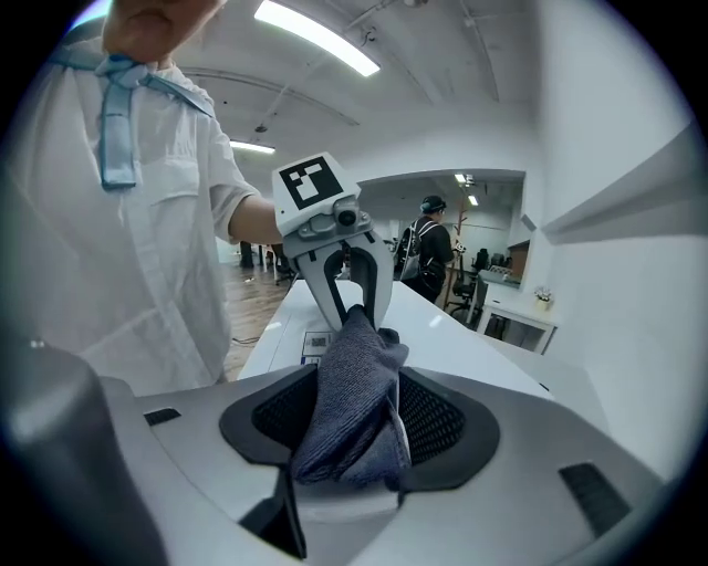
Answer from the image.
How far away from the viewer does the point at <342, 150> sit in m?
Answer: 2.79 metres
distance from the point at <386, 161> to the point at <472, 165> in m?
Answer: 1.30 metres
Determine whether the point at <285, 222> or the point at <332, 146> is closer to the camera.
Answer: The point at <285, 222>
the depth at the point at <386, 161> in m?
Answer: 2.26 metres
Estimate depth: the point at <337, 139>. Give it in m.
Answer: 2.79 metres
